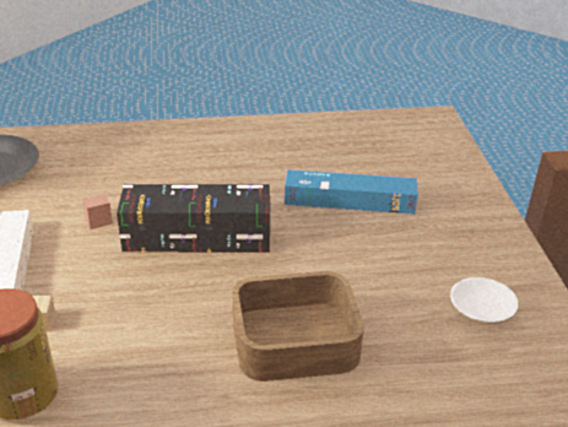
What's the distance from my viewpoint to the spot at pixel 221,195 in centimeters? -> 111.3 cm
Find the real distance, not the image one, between the spot at pixel 221,195 and the spot at pixel 347,288. (in centimeters) -> 24.4 cm
Taking depth into account, what's the distance between the bowl at 483,300 and the bin at 296,320 in centimeters? -> 25.2 cm
What is the direct line distance between the spot at pixel 233,222 and the box at 6,252 in centimeters? -> 30.9 cm
